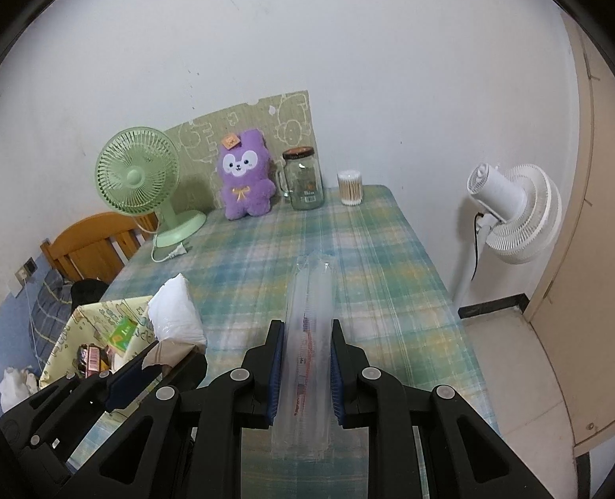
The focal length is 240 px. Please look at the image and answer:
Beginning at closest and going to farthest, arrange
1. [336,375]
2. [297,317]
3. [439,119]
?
[336,375], [297,317], [439,119]

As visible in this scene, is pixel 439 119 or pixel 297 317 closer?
pixel 297 317

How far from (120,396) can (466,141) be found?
32.57 inches

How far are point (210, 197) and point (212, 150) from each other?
14.5cm

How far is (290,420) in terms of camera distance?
77mm

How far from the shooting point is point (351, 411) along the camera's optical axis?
62 millimetres

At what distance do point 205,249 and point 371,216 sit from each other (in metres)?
0.366

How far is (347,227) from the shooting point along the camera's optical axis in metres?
0.476

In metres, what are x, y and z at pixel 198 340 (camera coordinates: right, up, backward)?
(-0.064, -0.053, -0.126)

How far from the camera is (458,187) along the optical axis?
2.072 ft

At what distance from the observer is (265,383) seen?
71 millimetres

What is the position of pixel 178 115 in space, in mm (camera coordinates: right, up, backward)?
(-349, 378, -530)

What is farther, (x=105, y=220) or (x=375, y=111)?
(x=105, y=220)

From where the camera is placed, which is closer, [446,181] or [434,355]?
[434,355]

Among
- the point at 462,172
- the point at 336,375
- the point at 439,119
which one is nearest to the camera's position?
the point at 336,375

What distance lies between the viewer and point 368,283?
13.44 inches

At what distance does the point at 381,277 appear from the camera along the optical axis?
34.8 cm

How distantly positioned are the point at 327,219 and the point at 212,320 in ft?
1.014

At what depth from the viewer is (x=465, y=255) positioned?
0.771m

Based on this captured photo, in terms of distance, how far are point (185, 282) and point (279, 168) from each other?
21.02 inches

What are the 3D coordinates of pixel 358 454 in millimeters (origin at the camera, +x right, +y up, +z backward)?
(48, -185, -159)

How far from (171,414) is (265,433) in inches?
7.55

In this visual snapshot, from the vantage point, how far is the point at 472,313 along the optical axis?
3.239ft
